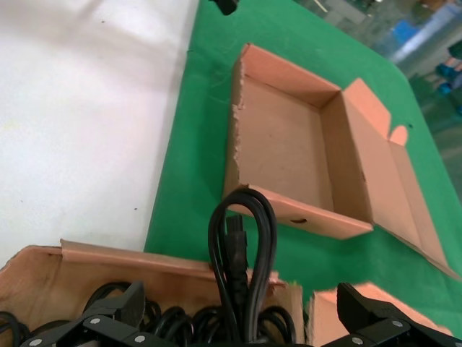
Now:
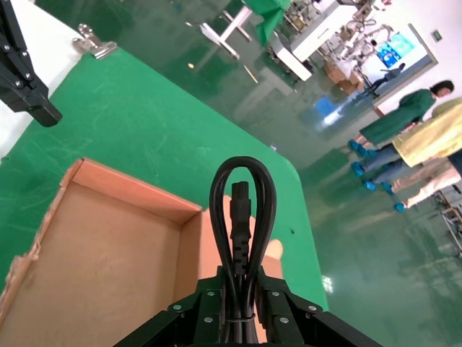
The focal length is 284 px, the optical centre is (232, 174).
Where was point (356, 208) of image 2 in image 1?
[449, 139]
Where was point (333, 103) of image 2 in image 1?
[413, 25]
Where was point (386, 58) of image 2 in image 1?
out of view
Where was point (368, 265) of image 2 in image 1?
out of view
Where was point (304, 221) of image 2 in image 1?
[419, 119]
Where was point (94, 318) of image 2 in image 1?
[279, 165]
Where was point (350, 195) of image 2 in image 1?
[440, 125]
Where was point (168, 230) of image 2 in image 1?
[311, 112]
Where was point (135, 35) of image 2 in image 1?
out of view
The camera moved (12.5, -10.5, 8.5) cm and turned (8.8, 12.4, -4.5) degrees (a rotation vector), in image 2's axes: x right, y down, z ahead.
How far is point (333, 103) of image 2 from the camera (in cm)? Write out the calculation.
Match in image 1: (413, 25)
Lens distortion: small
Without the rotation = (413, 25) rotated by (-8.8, -12.4, 4.5) degrees = (336, 99)
Parallax in y = 99 - 103 = -4 px, too small to triangulate
Depth by eye ≈ 439.9 cm
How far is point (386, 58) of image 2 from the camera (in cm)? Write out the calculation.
Match in image 1: out of view, so can't triangulate
Depth by eye ≈ 501.9 cm
